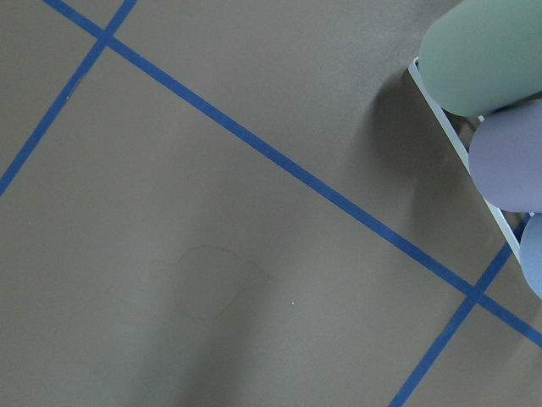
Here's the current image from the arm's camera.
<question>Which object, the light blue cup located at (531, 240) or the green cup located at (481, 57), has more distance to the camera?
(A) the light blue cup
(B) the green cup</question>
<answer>(A)</answer>
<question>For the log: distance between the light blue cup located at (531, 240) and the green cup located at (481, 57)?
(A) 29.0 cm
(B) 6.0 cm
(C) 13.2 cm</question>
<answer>(C)</answer>
